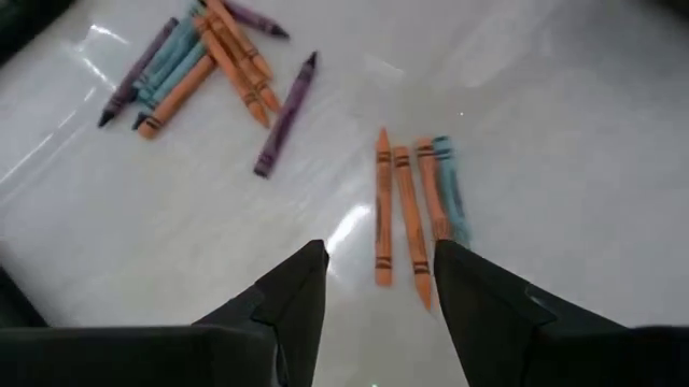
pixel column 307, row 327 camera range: 8.0 centimetres
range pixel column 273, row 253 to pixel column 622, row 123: 21.2 centimetres
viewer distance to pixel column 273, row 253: 19.8 centimetres
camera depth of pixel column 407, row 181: 19.4 centimetres
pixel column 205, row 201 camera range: 21.1 centimetres
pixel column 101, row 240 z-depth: 21.1 centimetres
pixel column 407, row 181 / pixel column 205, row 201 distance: 12.1 centimetres
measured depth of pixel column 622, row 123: 19.7 centimetres
